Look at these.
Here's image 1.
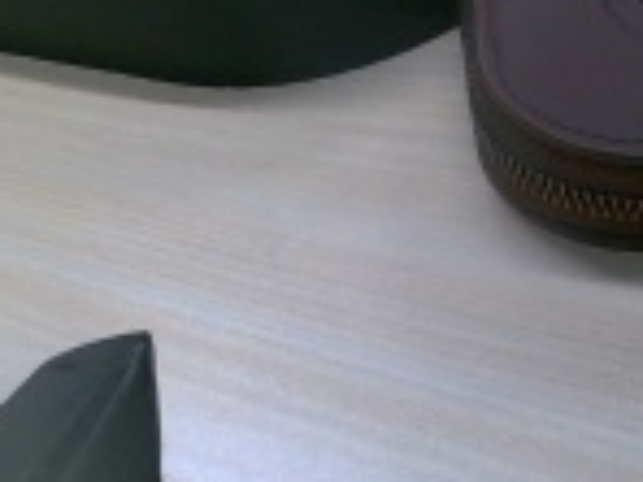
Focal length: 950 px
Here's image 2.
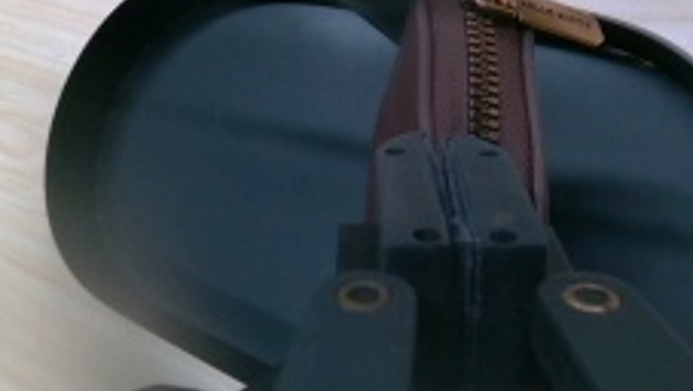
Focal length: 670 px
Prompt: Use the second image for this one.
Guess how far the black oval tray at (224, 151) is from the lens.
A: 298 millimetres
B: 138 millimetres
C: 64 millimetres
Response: A

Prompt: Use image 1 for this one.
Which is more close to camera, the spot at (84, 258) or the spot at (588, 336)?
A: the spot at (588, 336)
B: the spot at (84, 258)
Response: A

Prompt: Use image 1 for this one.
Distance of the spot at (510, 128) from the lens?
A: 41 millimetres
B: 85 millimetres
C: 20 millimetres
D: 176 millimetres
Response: D

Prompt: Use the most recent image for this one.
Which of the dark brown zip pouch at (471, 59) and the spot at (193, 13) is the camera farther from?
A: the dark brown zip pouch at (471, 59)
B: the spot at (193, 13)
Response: B

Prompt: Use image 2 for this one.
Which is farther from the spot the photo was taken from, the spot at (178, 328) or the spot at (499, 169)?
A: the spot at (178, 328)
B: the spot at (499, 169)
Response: A

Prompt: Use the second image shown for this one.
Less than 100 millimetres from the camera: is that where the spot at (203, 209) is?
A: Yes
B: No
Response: B

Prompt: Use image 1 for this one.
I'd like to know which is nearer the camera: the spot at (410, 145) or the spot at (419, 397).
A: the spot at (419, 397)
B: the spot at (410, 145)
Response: A

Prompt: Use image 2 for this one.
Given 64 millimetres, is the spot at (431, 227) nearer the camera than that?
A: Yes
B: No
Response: B

